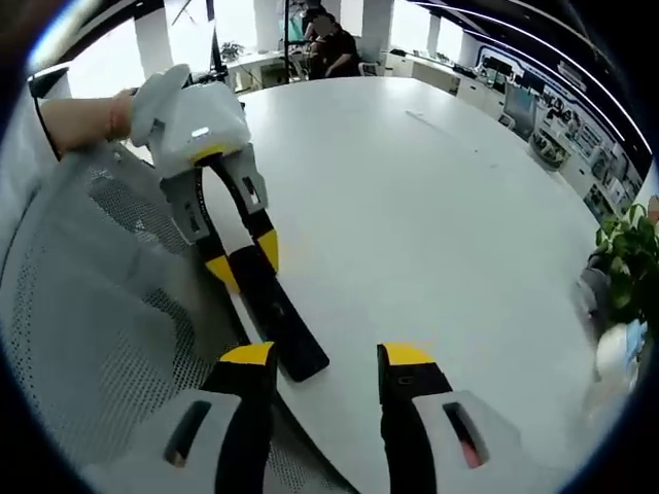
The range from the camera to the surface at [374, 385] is 164 millimetres.
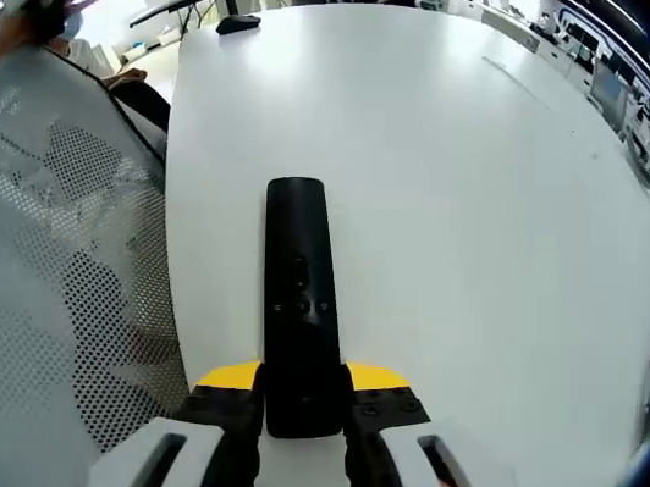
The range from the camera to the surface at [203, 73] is 282 millimetres.
